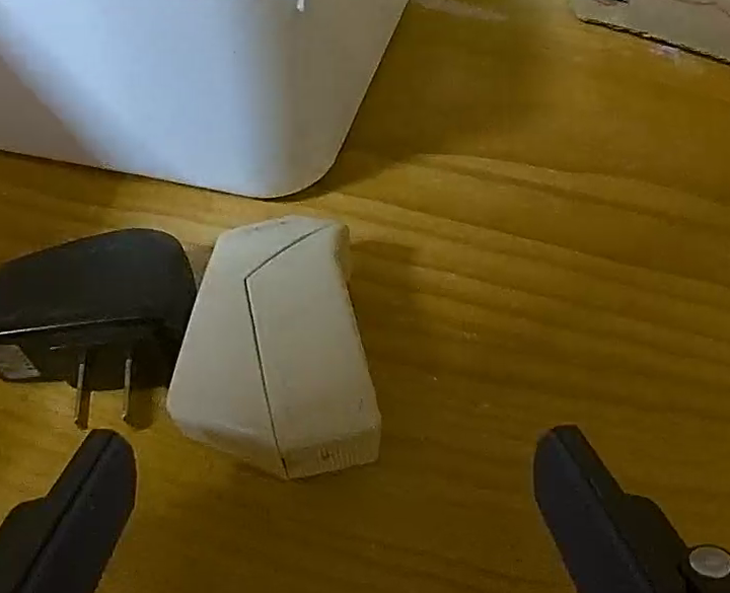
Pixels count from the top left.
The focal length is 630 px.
<question>Estimate how far from the lens the black charger at (83,308) is. I need it in millimeters. A rough figure will do. Return JSON.</question>
<answer>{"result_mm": 138}</answer>
<question>Note to self: check how much farther the point at (534,138) is from the camera than the point at (322,522). I need it in millimeters. A rough figure will do. Return JSON.</question>
<answer>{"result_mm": 73}</answer>
<question>What's the range from the camera to the point at (224,340) (millimeters)? A rough figure will do. Return JSON.</question>
<answer>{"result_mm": 137}</answer>
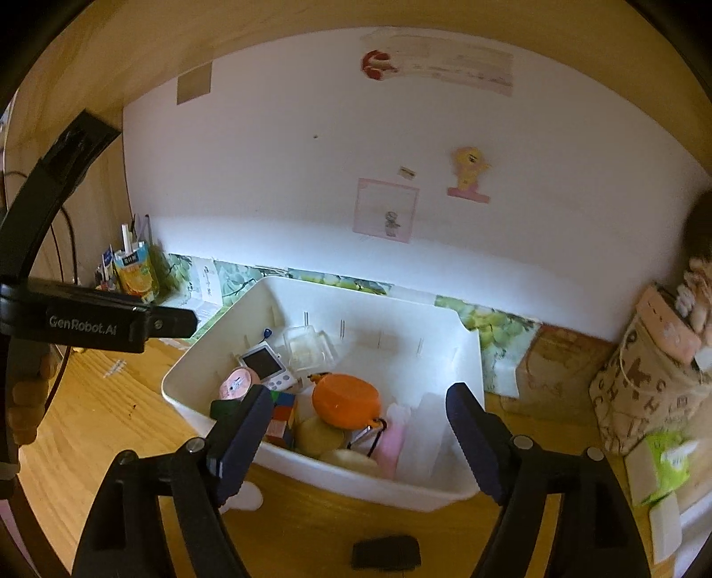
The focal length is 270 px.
<question>Estimate how far from the lens the bin at (401,320) is. I need it in millimeters. A rough figure will do. Return JSON.</question>
<answer>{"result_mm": 376}</answer>
<question>Note to self: check how much farther the point at (188,141) is from the camera than the point at (236,431). I need it in millimeters. A rough figure will do. Return JSON.</question>
<answer>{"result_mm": 227}</answer>
<question>What's the range from the camera to the orange pouch at (347,400) (millimeters)? A rough figure will do. Return JSON.</question>
<answer>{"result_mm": 269}</answer>
